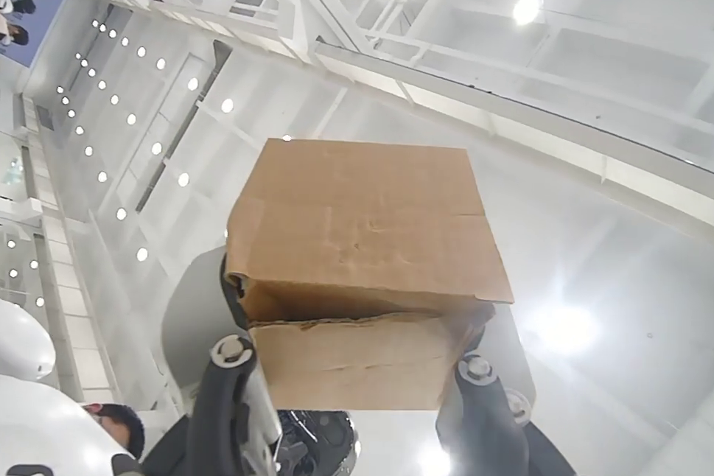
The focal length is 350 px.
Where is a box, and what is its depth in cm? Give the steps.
Position in the image: (362, 256)
Opposite edges: (228, 273), (507, 278)
Size in the image = √((507 − 228)² + (278 − 273)²) = 279 px
Real size ≈ 7.7 cm
Distance from the camera = focal length × real size ÷ size in the image = 350 × 7.7 ÷ 279 = 9.7 cm
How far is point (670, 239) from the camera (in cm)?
404.0
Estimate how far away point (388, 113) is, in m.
6.003
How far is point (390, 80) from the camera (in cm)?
562.2
